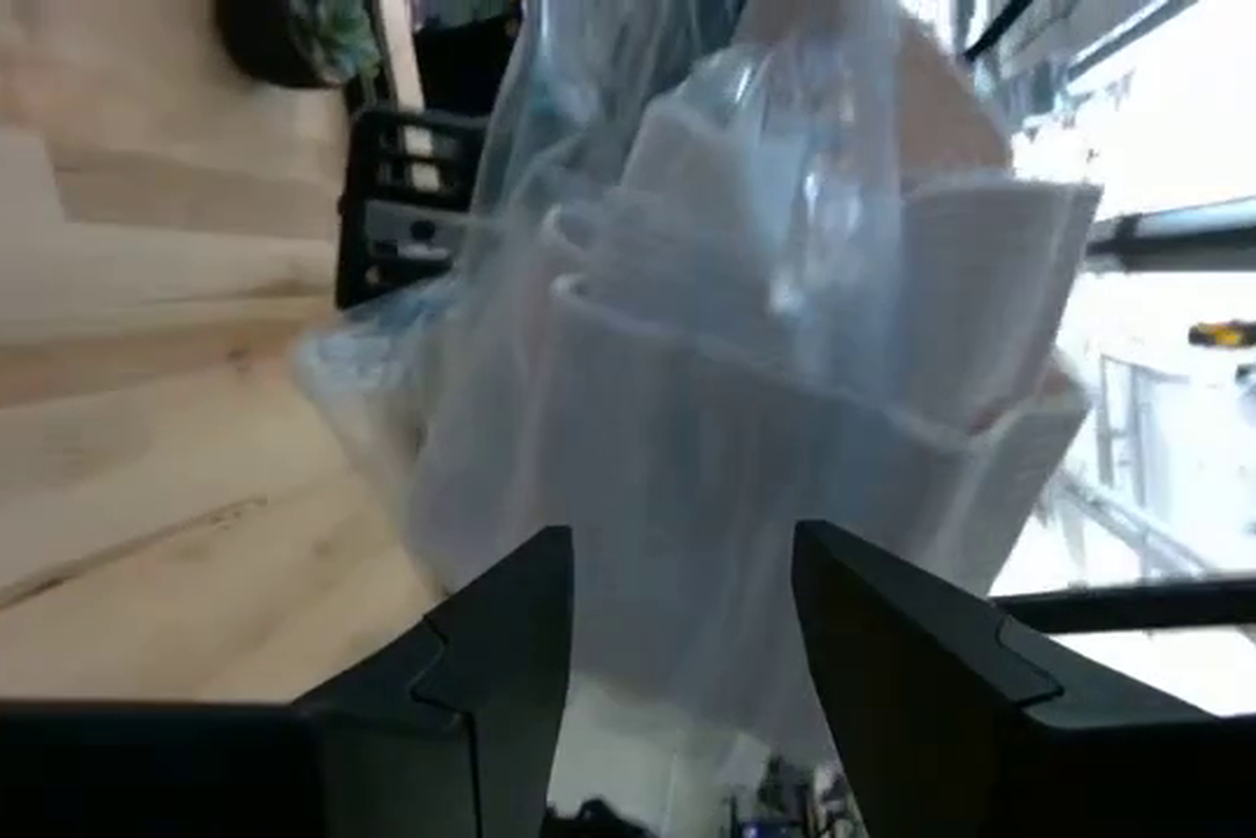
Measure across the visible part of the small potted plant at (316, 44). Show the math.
Physical span: about 10.8 cm
Edge pixels: (224, 44), (377, 44)
Span in the image = 377 - 224 = 153 px
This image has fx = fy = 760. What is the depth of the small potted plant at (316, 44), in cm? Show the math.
Depth = focal length * physical span / span in the image = 760 * 10.8 / 153 = 53.6 cm
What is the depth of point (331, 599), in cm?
57.5
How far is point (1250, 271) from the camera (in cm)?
207.2
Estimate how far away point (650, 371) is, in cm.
12.3
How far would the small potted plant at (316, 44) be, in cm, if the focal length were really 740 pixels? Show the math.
Depth = focal length * physical span / span in the image = 740 * 10.8 / 153 = 52.2 cm
